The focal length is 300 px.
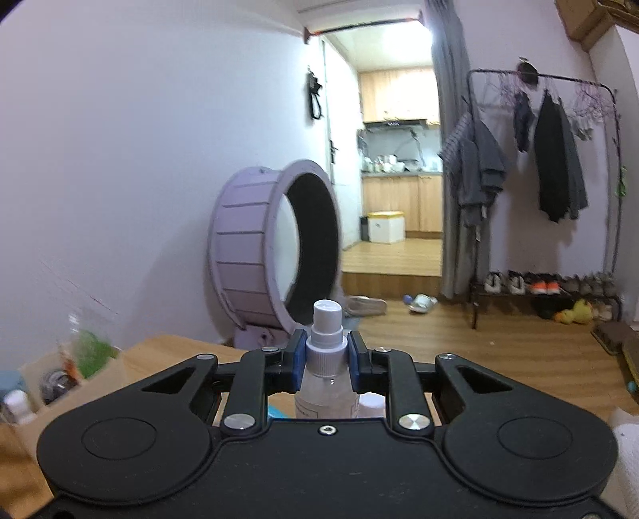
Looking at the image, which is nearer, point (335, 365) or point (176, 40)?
point (335, 365)

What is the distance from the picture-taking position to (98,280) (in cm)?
77.4

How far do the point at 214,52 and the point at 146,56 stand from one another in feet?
1.40

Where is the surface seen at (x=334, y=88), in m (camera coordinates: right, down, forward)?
(0.070, -1.743, 2.581)

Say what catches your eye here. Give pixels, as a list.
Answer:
- beige bin (72, 379)
- clear plastic spray bottle (327, 375)
- purple wheel (276, 256)

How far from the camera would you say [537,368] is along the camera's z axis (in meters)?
1.03

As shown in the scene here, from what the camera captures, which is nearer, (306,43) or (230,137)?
(230,137)

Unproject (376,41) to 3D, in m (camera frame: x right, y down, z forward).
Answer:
(0.539, -2.452, 2.579)

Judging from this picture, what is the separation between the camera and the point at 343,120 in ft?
9.31

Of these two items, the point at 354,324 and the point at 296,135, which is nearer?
the point at 354,324

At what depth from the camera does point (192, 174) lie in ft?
3.76

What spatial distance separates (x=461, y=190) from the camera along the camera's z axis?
4.784 ft

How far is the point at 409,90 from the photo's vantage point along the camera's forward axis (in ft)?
10.37

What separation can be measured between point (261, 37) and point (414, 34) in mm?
1856

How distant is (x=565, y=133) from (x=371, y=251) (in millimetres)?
2032

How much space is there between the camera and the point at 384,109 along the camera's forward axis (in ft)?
11.01

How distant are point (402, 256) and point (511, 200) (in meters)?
1.14

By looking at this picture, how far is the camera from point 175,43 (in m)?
0.89
